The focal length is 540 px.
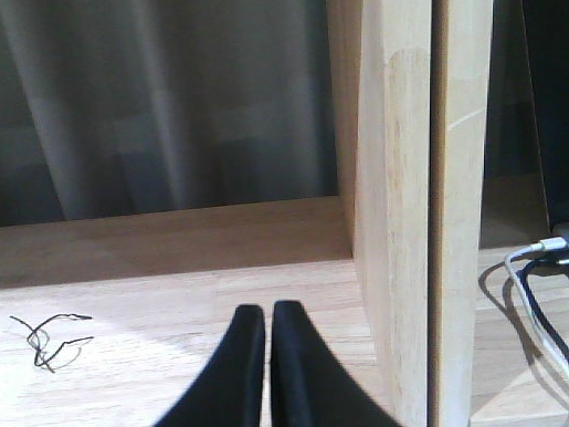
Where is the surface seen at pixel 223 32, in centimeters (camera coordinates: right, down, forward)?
(-6.4, -19.1, 57.2)

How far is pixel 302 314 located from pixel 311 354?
1.7 cm

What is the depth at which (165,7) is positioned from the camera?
55.6 centimetres

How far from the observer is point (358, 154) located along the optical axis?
0.340m

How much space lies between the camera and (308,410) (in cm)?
7.6

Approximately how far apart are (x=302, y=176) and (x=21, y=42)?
330 millimetres

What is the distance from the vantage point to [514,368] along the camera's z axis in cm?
33.5

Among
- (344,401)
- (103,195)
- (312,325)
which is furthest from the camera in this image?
(103,195)

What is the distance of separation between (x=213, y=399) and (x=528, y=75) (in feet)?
1.580

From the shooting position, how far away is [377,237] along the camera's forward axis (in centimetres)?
29.0

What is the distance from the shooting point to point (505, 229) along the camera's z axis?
47.7cm

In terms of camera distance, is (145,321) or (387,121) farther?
(145,321)

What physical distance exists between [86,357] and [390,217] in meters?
0.247

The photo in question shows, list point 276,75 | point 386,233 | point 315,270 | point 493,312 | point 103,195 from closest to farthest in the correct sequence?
point 386,233
point 493,312
point 315,270
point 276,75
point 103,195

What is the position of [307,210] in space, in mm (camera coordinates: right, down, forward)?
(23, -3, 547)

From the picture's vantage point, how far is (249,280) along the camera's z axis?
0.444 meters

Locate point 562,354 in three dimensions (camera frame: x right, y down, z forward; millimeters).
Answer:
(161, 81, 325)

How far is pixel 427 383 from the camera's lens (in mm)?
297

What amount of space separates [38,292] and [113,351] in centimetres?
12.1

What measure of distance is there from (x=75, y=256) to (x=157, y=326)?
0.510 ft

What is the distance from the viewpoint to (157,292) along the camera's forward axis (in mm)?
440

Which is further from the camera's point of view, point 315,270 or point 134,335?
point 315,270

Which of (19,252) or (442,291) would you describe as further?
(19,252)
